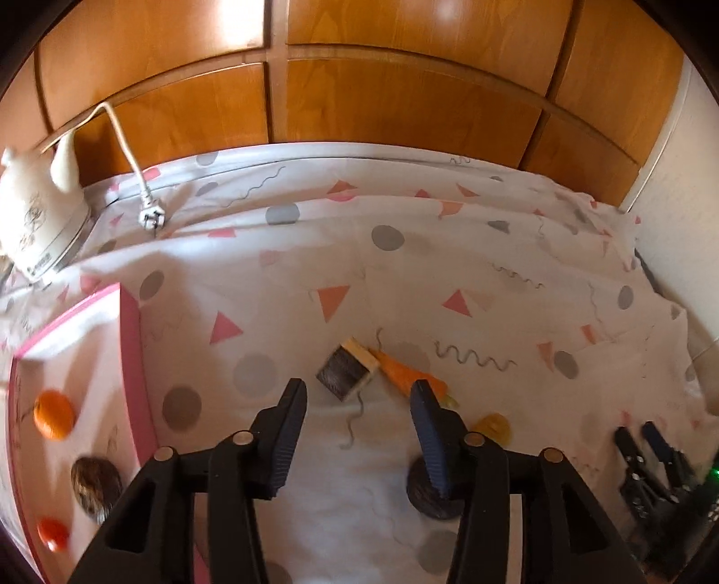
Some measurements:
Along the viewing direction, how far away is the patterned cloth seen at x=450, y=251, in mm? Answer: 245 millimetres
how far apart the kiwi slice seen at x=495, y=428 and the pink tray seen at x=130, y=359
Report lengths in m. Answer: 0.235 metres
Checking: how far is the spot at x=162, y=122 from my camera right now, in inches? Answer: 8.8 inches
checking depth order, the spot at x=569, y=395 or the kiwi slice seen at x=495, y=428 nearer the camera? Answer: The kiwi slice seen at x=495, y=428
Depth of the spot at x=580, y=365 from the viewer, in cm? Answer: 19.1 centimetres
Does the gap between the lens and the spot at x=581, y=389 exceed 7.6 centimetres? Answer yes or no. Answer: Yes
